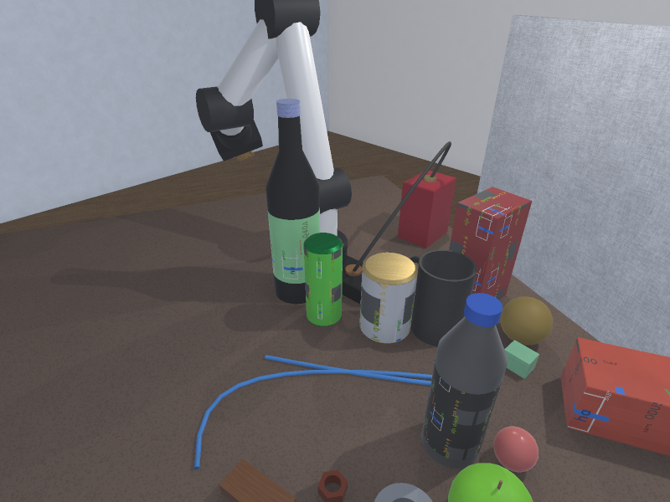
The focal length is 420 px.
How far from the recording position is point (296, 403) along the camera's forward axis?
0.506 metres

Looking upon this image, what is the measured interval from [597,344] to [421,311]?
0.682ft

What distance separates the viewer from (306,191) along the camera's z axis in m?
0.571

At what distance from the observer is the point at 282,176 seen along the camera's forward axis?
1.848 feet

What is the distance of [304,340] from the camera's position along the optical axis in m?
0.595

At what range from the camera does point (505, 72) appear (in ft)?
3.619

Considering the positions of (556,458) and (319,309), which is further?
(319,309)

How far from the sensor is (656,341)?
2.856ft

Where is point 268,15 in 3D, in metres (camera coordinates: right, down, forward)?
(-0.098, -0.348, 0.622)

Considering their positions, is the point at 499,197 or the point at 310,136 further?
the point at 310,136

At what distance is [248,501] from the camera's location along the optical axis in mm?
394

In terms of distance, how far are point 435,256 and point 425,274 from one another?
58 millimetres

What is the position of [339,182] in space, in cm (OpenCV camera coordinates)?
(0.8, -11.3, 69.9)

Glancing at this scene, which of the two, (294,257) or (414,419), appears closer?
(414,419)

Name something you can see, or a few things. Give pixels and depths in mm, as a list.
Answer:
- box (491, 236): 566 mm
- can (323, 279): 570 mm
- ball (526, 320): 554 mm
- nut (332, 478): 422 mm

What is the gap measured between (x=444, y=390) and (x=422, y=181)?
46.5 centimetres

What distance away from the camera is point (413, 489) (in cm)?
40.1

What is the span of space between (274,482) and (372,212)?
0.630 m
